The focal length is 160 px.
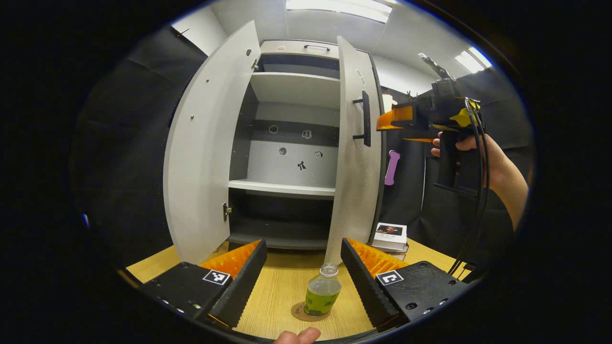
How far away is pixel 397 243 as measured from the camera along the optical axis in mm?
543

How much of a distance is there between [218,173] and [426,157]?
135.0 cm

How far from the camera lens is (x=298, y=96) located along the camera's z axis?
589 mm

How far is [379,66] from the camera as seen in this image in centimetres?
98.7

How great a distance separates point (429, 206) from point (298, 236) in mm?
1097

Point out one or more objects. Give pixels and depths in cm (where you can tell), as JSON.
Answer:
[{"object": "tabletop", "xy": [279, 291]}, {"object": "coaster", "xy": [297, 313]}, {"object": "bottle", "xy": [322, 297]}, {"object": "cabinet", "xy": [291, 143], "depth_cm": 68.0}]

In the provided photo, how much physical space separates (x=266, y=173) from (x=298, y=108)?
0.375 meters

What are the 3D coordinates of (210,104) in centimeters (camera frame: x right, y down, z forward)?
(-19.0, -15.4, 22.2)

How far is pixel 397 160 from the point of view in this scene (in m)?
1.012

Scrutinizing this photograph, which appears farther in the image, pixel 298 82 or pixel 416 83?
pixel 416 83

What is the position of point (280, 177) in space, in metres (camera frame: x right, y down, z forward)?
(-0.131, 0.013, 0.691)

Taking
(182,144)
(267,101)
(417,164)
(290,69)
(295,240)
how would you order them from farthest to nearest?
(417,164), (267,101), (290,69), (295,240), (182,144)

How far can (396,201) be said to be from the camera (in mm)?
1043

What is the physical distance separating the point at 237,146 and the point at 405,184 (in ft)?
3.733

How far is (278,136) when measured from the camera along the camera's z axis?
66.9cm

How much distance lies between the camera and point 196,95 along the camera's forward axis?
6.41 inches

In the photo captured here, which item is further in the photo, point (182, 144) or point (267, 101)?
point (267, 101)

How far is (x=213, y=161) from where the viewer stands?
0.977 feet
